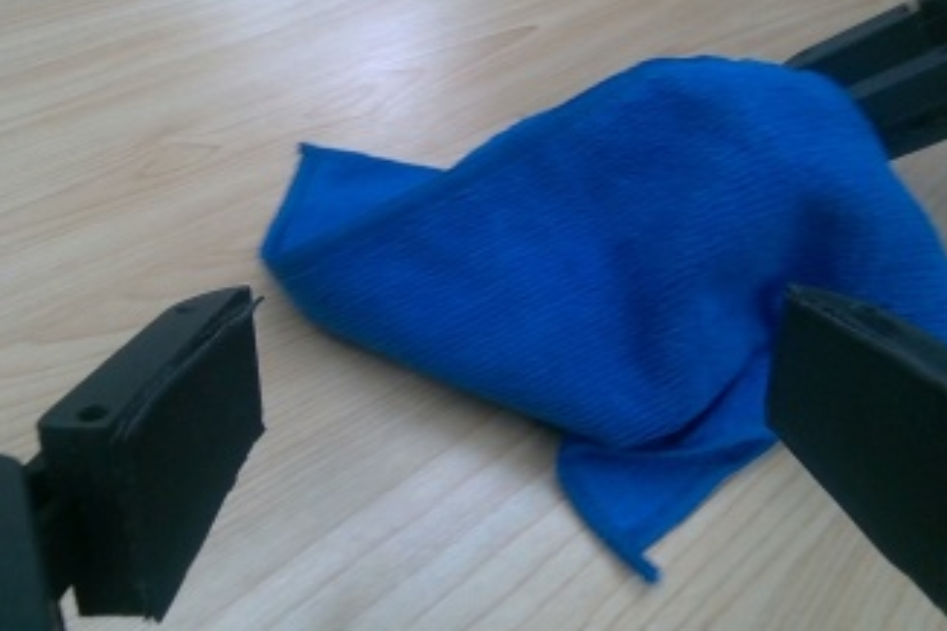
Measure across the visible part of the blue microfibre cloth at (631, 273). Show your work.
Actual size ≈ 13.5 cm
Opposite edges: (445, 383), (871, 132)
Size in the image = sqrt((871 - 445)^2 + (383 - 132)^2) = 494 px
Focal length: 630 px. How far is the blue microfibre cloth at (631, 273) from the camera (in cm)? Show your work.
Distance from the camera = focal length * actual size / size in the image = 630 * 13.5 / 494 = 17.2 cm
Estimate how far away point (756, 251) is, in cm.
17.0
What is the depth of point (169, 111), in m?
0.259
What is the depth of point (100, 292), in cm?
20.3
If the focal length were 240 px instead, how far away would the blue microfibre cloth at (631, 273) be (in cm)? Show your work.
Distance from the camera = focal length * actual size / size in the image = 240 * 13.5 / 494 = 6.6 cm
